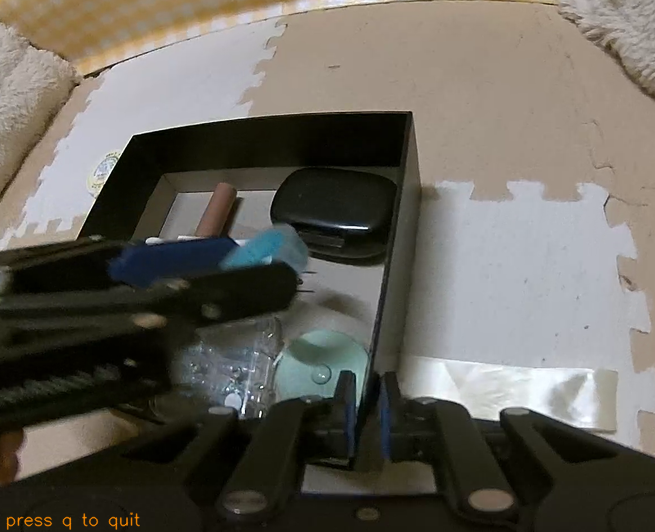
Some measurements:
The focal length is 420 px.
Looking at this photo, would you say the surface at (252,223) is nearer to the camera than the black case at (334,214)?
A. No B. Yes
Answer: A
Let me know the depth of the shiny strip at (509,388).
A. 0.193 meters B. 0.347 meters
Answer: A
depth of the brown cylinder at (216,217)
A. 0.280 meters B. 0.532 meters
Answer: A
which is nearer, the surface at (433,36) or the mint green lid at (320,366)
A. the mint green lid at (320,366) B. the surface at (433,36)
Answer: A
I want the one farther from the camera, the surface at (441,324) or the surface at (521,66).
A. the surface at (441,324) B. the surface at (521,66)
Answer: B
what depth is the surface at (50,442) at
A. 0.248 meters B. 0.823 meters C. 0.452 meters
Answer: A
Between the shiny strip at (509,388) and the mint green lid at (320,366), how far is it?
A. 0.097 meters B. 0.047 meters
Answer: A
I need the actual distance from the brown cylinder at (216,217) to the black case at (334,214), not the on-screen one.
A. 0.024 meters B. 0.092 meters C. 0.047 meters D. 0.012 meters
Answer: B
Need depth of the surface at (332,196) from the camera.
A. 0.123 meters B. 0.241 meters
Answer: B
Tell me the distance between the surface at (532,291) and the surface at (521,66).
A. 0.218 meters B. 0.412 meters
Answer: A
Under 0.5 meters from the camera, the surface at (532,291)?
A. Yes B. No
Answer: A
